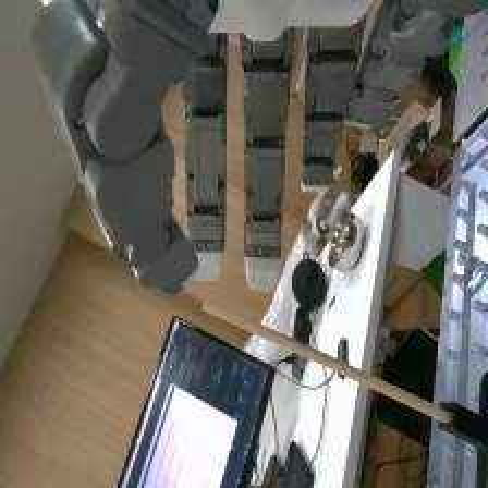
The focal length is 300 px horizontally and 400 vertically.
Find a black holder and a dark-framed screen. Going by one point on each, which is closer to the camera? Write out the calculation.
Black holder: pixel (469, 423), depth: about 15.1 cm
Dark-framed screen: pixel (197, 364), depth: about 85.6 cm
Compare the depths: 15.1 < 85.6
Answer: black holder
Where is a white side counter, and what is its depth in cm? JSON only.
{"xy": [369, 255], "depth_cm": 62.8}
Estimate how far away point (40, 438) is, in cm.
224.6
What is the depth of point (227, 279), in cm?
248.9
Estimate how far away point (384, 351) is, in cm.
96.8
